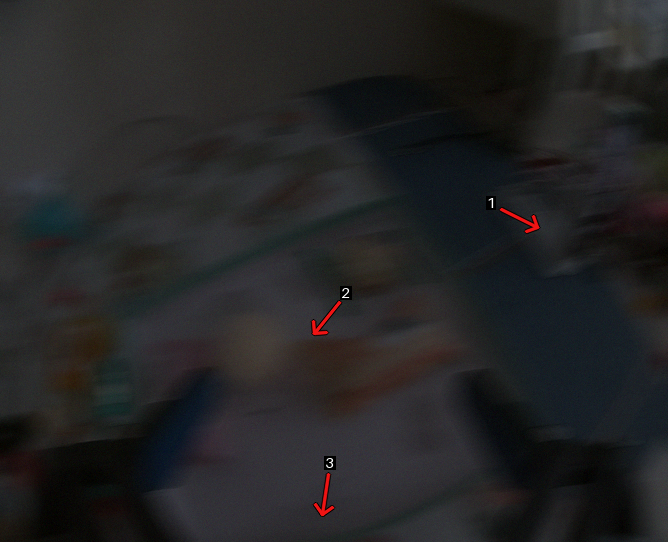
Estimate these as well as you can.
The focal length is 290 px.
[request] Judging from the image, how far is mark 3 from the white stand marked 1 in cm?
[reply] 32.8 cm.
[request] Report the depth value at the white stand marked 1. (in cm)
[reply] 25.0 cm.
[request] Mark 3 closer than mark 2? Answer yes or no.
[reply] Yes.
